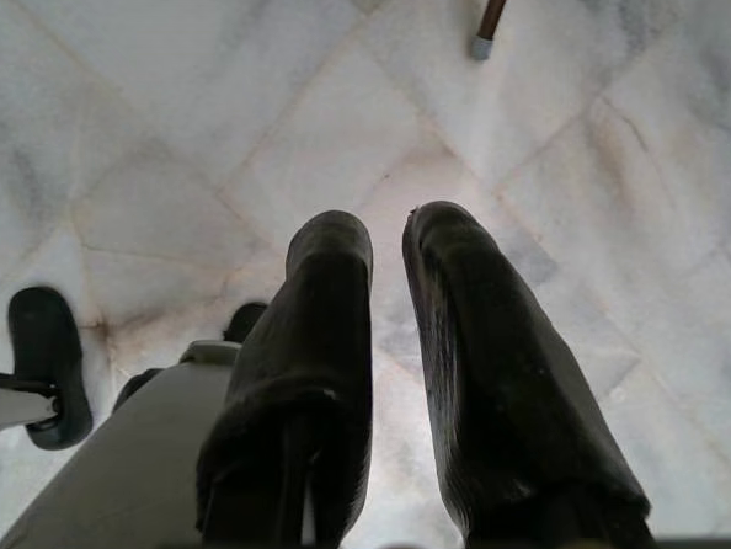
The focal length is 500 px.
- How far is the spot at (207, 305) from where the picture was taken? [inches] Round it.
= 25
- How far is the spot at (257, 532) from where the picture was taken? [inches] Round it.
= 3
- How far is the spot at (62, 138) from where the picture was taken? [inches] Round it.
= 24
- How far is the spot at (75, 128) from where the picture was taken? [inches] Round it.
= 24
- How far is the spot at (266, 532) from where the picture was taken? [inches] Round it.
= 3
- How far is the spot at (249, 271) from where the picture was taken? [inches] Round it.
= 25
